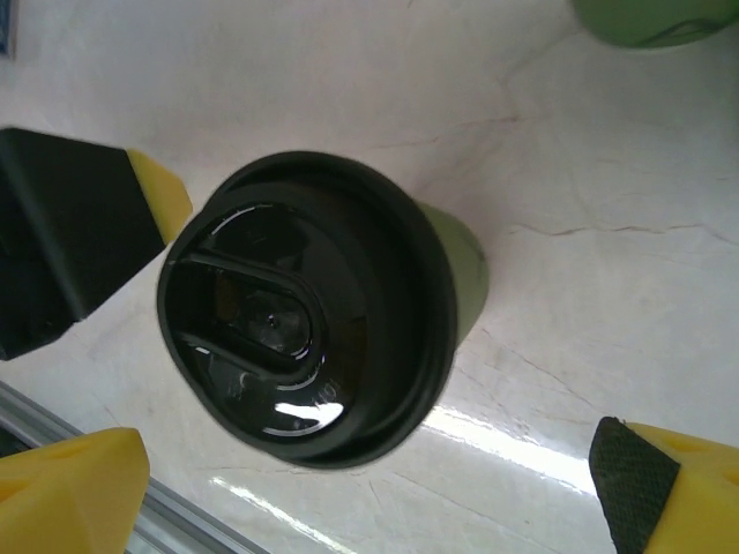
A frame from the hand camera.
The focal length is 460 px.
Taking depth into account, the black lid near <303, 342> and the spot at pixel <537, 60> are 15.8 cm apart.
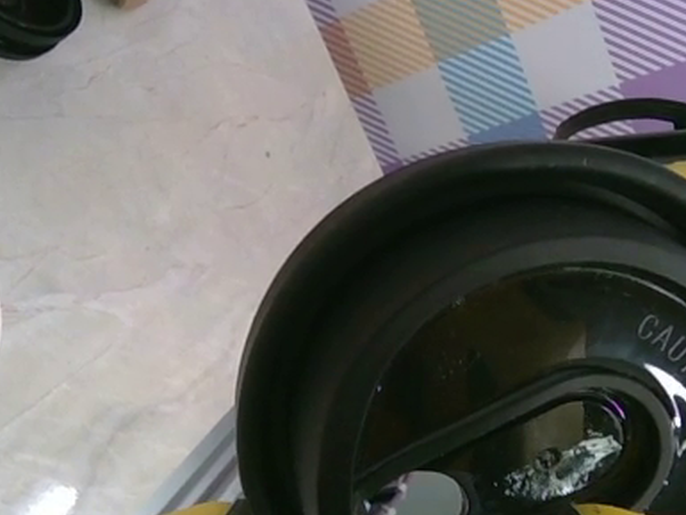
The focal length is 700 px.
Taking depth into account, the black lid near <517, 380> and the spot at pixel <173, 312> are 42.2 cm apart.
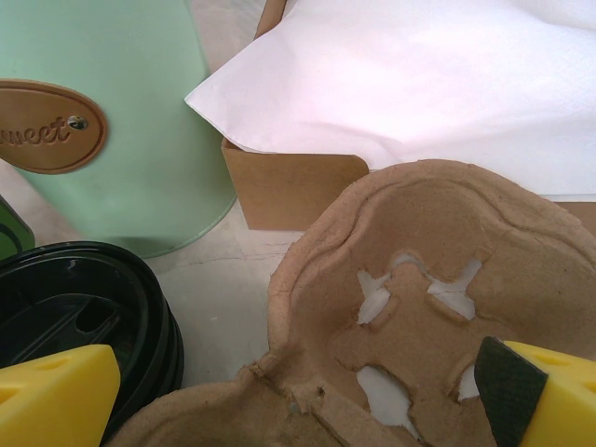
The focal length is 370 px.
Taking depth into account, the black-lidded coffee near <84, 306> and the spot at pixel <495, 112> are 20.1 cm apart.
